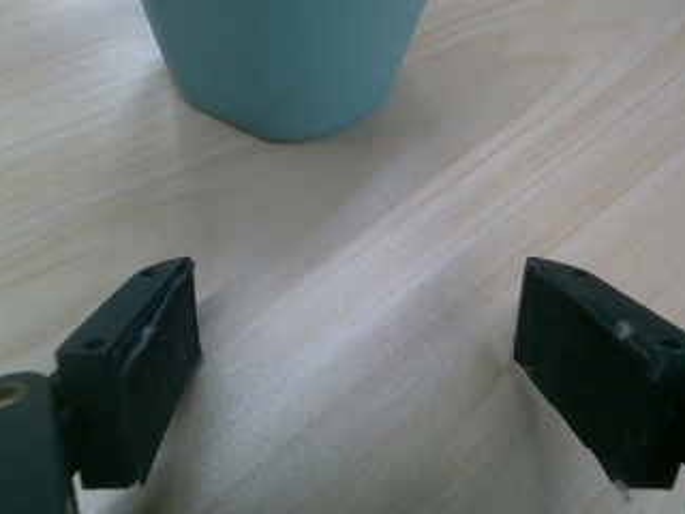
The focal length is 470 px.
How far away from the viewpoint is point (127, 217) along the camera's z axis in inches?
4.55

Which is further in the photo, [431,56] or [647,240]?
[431,56]

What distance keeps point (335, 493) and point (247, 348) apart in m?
0.04

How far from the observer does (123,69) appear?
13.9 centimetres

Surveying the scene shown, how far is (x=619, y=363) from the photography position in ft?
0.23

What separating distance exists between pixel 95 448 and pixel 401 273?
0.258 feet

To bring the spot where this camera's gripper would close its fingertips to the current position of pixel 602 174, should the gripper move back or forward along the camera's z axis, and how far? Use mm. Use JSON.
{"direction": "forward", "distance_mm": 31}

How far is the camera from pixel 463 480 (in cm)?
9.8

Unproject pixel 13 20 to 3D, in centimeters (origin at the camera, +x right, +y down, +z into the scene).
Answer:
(-10.8, -7.7, 14.4)

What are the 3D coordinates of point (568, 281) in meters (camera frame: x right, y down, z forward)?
(0.039, 0.004, 0.084)

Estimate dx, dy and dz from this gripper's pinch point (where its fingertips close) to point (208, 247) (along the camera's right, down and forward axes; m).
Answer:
(-0.036, -0.010, 0.001)

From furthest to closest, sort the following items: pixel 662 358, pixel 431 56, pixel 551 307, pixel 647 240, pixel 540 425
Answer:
pixel 431 56, pixel 647 240, pixel 540 425, pixel 551 307, pixel 662 358

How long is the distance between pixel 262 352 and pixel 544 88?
12.9 cm

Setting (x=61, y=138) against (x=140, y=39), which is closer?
(x=61, y=138)

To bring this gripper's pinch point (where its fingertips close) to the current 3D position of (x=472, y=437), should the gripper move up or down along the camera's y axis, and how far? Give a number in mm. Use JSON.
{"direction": "down", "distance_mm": 32}

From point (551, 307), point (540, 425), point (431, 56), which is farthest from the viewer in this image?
point (431, 56)

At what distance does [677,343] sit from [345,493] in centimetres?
6.4

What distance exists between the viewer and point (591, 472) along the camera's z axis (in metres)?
0.10

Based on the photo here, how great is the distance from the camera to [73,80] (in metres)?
0.14

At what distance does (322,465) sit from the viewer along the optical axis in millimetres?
95

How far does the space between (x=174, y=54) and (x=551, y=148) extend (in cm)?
11.3

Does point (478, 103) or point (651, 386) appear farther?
point (478, 103)

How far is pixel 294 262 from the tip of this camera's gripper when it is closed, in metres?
0.02

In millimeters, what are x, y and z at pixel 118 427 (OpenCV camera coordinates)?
(-30, 23, 61)

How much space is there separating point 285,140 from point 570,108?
9.6 cm

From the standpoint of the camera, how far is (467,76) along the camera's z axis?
0.16 metres

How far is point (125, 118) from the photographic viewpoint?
131 millimetres
